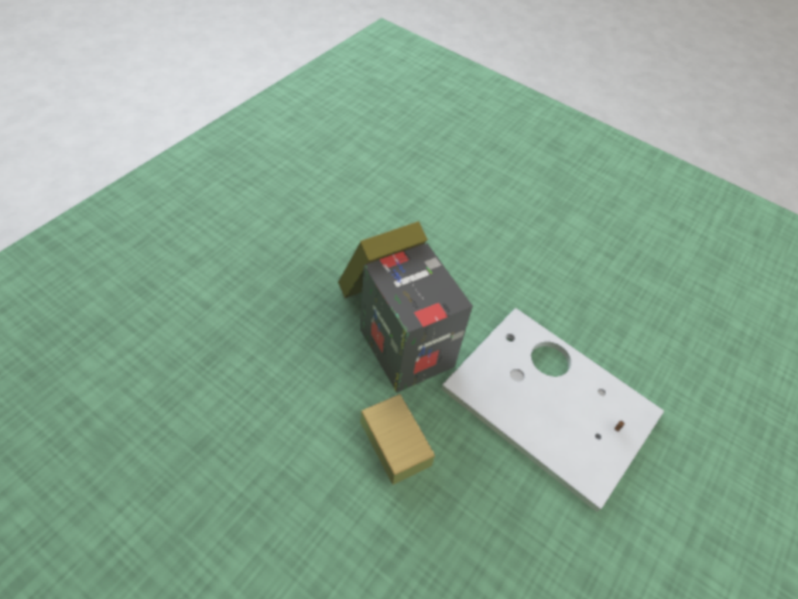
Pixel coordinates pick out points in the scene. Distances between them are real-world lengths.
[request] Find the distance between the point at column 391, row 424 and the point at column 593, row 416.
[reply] 0.18 m
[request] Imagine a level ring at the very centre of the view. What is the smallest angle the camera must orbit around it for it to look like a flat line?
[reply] 53°
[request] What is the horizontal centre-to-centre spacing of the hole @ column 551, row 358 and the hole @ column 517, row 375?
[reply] 0.04 m
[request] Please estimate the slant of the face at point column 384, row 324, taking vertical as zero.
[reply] 0°
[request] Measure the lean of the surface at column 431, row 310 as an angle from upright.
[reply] 90°
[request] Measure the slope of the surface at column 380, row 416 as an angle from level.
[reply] 0°
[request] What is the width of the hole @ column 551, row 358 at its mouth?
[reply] 0.04 m
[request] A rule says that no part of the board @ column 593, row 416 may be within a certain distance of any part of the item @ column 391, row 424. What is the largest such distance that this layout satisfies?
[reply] 0.04 m
